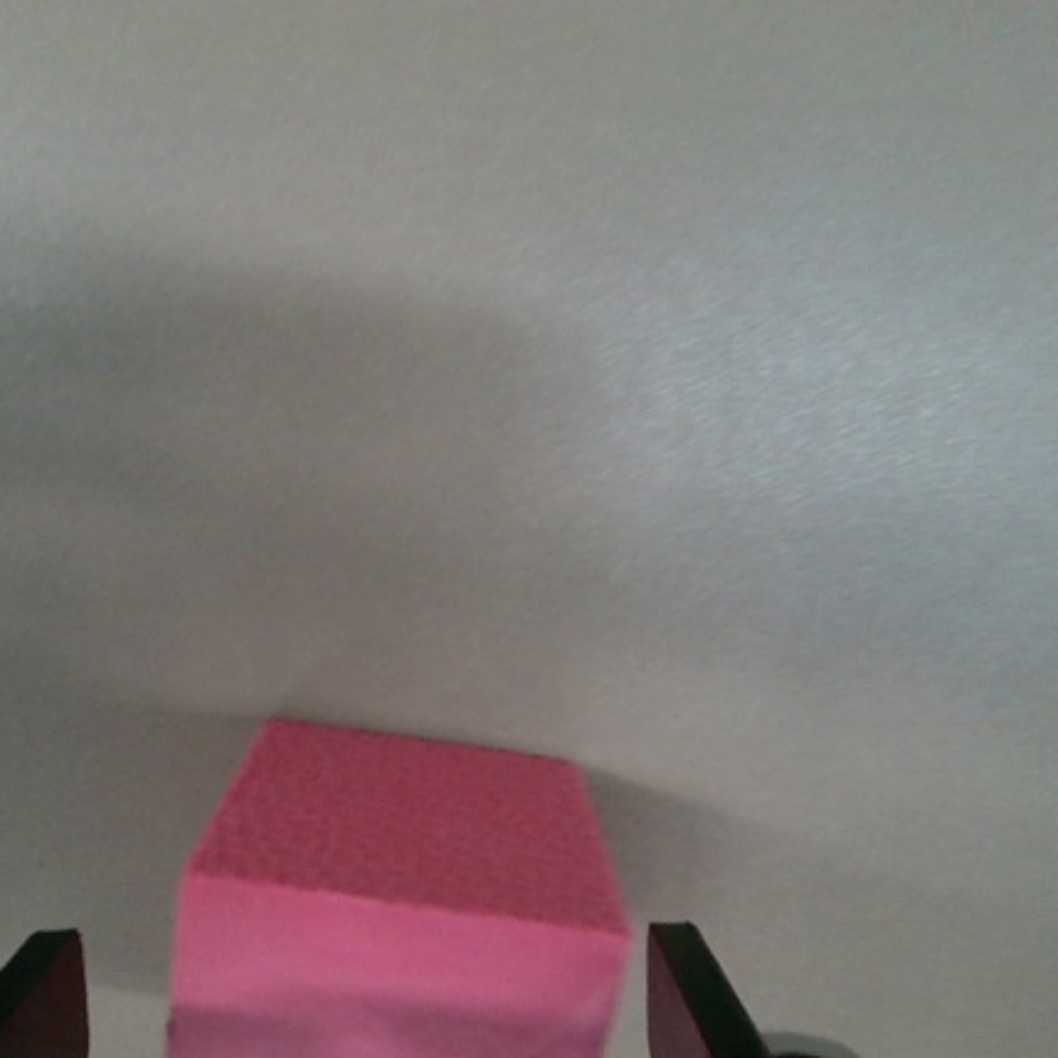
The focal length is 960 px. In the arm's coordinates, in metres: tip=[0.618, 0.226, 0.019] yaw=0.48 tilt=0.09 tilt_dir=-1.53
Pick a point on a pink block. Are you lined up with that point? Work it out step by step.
Pink block: pixel (400, 948)
Where the gripper would land: (367, 943)
Offset right in the picture: about 0.008 m
Offset up in the picture: about 0.020 m
Picture right, in the arm's axes = (cos(yaw), sin(yaw)) = (cos(0.48), sin(0.48)) = (0.887, 0.462)
Picture up, in the arm's axes = (-sin(yaw), cos(yaw)) = (-0.462, 0.887)
Move = offset right * picture right + offset up * picture up = 0.008 * (0.887, 0.462) + 0.020 * (-0.462, 0.887) = (-0.002, 0.021) m
Target = tip + move = (0.618, 0.226) + (-0.002, 0.021) = (0.616, 0.247) m
Length of the move = sqrt((-0.002)^2 + 0.021^2) = 0.021 m
Lined up (within 0.02 m)? 0.021 >= 0.02, so no
